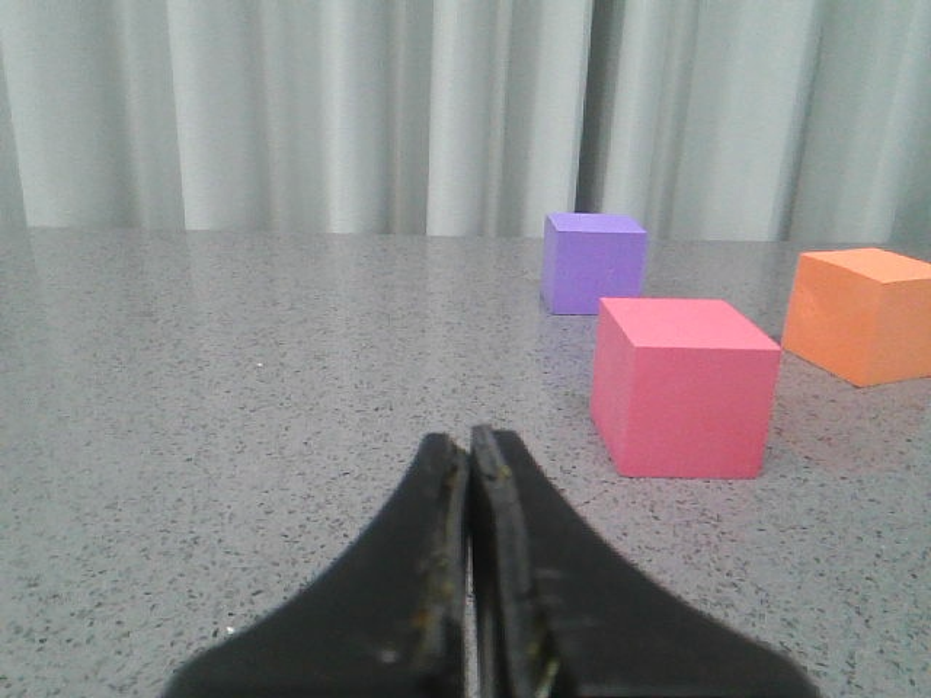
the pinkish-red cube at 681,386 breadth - 0.081 metres.
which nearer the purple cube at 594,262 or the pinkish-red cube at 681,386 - The pinkish-red cube.
